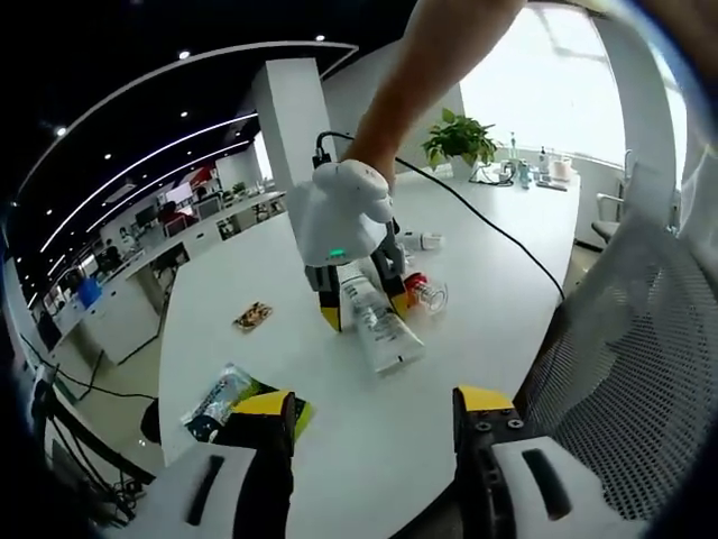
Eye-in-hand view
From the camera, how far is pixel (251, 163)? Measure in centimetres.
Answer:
454.8 cm
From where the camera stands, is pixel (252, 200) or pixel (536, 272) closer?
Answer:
pixel (536, 272)
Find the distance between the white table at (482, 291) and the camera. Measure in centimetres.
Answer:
31.0 cm
